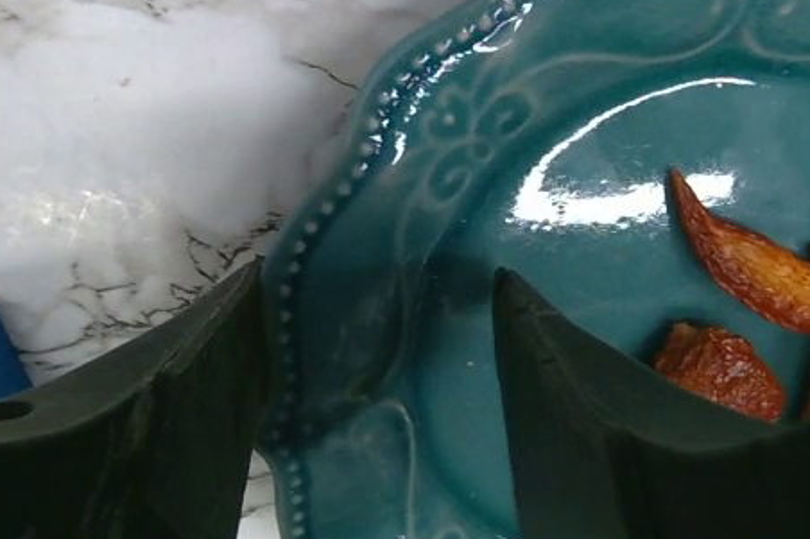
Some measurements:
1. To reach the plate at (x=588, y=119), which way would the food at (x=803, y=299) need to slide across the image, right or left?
left
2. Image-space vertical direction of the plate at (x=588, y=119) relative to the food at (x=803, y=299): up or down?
up
